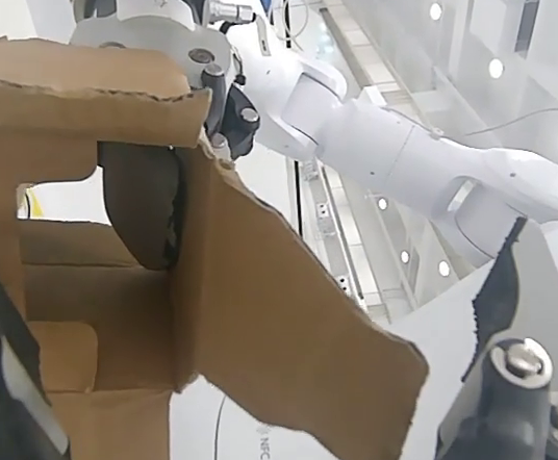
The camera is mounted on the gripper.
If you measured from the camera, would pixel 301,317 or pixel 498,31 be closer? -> pixel 301,317
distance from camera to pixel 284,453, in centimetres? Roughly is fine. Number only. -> 38
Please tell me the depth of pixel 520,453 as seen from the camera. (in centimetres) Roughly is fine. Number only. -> 7
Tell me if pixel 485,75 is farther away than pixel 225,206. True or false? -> True.
